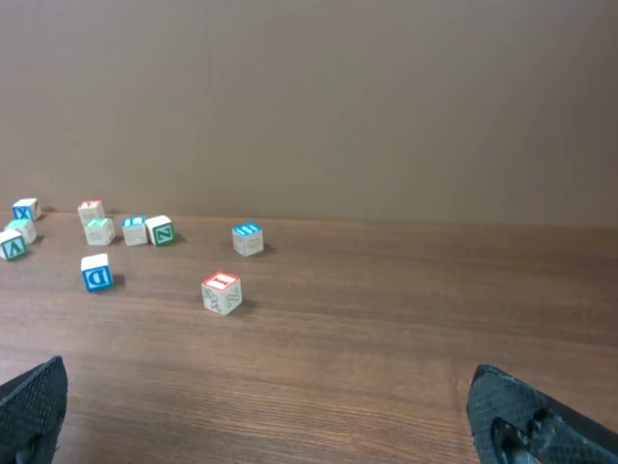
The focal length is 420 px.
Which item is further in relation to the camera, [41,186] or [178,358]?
[41,186]

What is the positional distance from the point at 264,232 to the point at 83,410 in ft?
1.103

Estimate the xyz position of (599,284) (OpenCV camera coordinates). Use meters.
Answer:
(0.303, 0.055, 0.467)

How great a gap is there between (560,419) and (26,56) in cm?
73.5

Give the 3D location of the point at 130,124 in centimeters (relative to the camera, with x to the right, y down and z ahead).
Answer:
(-26.7, -16.1, 60.1)

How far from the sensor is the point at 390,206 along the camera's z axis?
615mm

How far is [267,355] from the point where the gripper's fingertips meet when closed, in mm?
282

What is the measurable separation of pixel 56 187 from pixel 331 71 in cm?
49.2

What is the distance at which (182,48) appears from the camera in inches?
21.42

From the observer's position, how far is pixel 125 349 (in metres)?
0.368

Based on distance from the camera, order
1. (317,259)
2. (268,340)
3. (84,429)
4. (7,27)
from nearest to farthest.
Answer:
(84,429), (268,340), (317,259), (7,27)

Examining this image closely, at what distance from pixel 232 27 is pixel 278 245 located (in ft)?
0.943

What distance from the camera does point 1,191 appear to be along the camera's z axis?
684 mm

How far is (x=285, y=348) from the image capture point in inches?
14.66

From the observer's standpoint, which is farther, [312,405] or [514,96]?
[514,96]

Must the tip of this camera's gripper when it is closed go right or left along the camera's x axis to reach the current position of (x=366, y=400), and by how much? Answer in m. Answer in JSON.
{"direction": "right", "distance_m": 0.052}

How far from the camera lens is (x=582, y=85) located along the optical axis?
20.44 inches

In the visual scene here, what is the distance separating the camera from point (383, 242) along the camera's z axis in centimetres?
55.9

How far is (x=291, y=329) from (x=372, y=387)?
0.097 m

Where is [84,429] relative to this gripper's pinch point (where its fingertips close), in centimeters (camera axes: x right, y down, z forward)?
(-15.5, 11.1, 19.6)

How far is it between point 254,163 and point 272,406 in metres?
0.379

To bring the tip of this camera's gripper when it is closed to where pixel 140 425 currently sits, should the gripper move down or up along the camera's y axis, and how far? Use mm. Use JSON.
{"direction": "down", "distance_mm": 108}

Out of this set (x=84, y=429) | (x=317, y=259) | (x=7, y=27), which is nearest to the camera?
(x=84, y=429)

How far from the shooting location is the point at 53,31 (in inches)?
21.66

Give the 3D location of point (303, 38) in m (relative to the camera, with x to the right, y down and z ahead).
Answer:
(-0.008, -0.244, 0.524)

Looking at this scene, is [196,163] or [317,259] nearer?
[317,259]

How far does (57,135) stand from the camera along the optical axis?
0.623m
